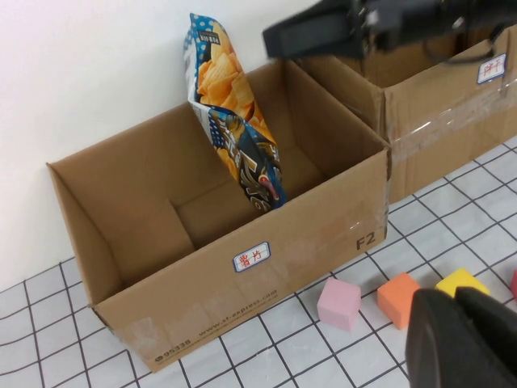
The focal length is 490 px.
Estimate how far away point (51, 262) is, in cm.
64.7
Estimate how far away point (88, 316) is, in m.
0.593
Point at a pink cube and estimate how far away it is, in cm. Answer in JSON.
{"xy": [340, 299], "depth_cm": 50.5}
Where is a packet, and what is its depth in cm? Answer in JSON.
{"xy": [221, 99], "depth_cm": 47.7}
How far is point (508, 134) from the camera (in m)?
0.633
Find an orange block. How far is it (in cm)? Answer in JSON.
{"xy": [396, 294], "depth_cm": 50.0}
